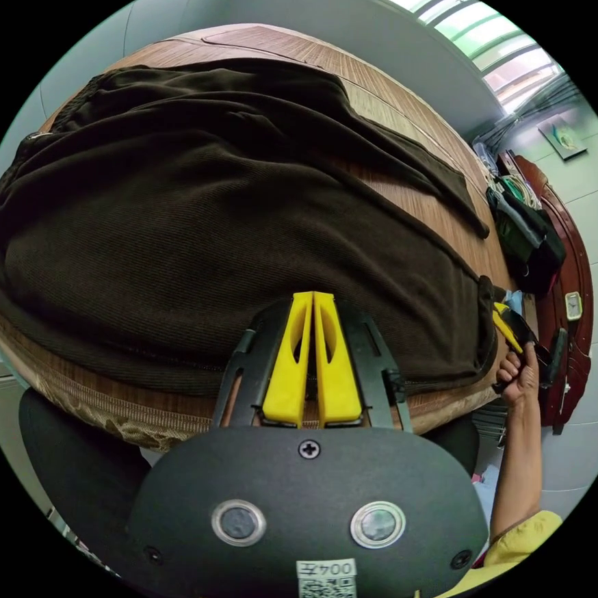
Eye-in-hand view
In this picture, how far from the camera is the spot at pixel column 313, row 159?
18.3cm.
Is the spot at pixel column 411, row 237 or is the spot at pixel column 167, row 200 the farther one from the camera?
The spot at pixel column 411, row 237, it's more distant.
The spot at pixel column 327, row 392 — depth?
It's about 6.8cm away.
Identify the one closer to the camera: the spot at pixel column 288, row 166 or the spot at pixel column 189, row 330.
The spot at pixel column 189, row 330 sits closer.
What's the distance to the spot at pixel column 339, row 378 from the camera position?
The camera is 7.2cm from the spot at pixel column 339, row 378.
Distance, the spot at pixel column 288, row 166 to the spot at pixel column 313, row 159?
They're about 4.7cm apart.
